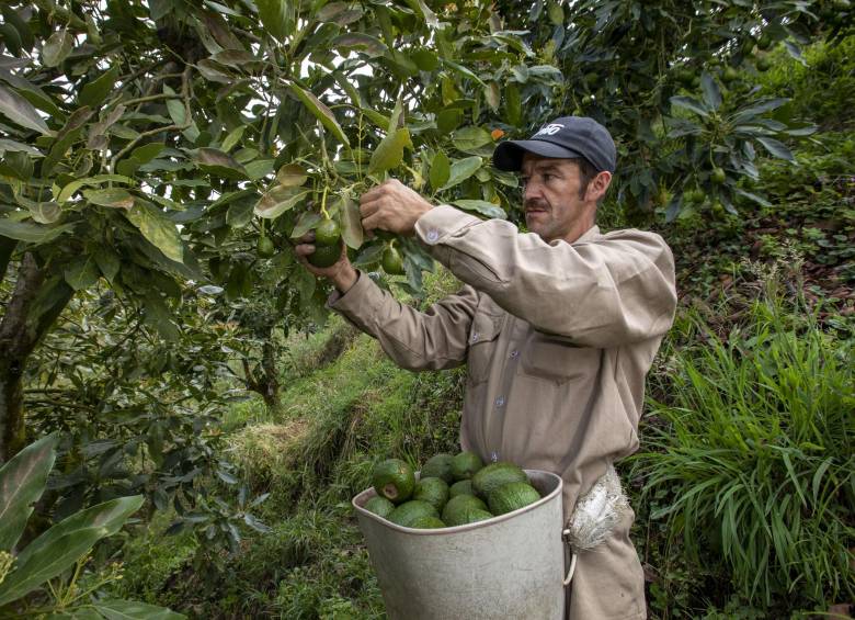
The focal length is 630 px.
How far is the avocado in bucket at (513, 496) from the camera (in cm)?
114.0
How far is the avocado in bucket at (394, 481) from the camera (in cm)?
128.2
